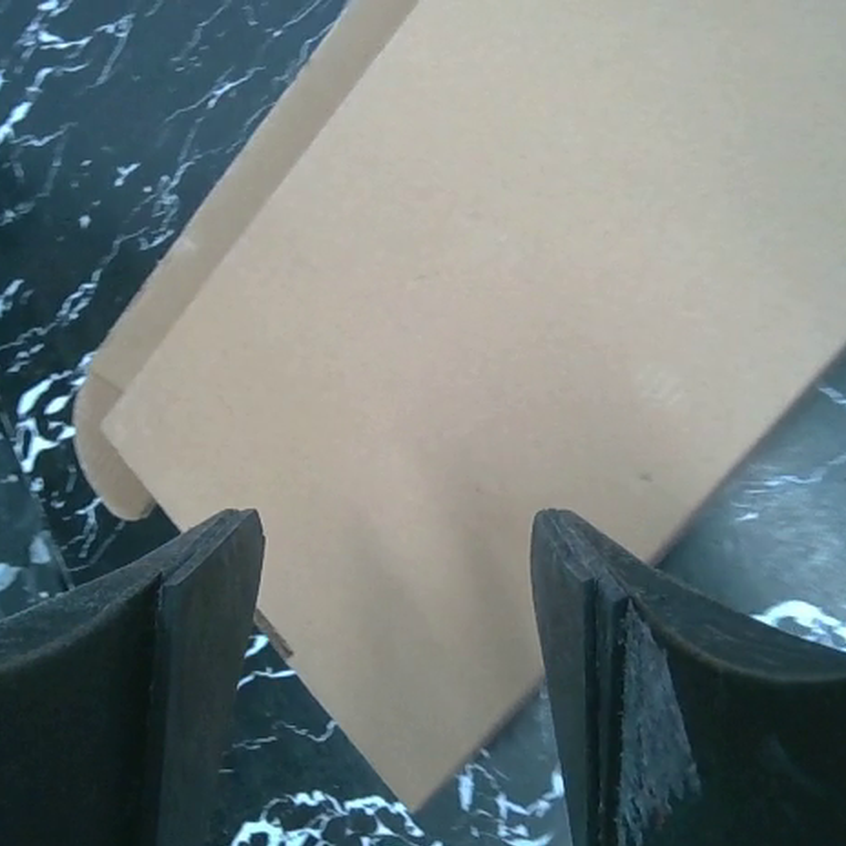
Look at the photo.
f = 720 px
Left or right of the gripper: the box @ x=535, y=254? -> Right
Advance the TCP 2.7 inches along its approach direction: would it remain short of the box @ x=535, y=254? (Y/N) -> Y
